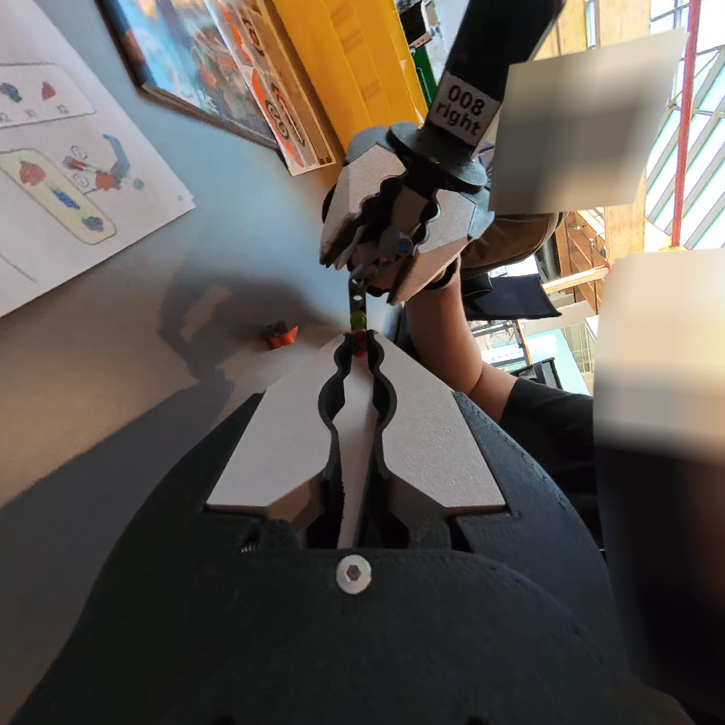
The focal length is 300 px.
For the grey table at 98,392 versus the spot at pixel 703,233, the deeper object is the spot at pixel 703,233.
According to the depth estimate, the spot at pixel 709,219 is 4.85 m from the camera.
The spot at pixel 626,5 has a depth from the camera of 3.76 m.
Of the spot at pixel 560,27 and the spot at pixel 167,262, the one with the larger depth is the spot at pixel 560,27.
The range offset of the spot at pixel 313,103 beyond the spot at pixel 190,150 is 0.17 m.
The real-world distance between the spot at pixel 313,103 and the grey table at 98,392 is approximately 0.40 m.
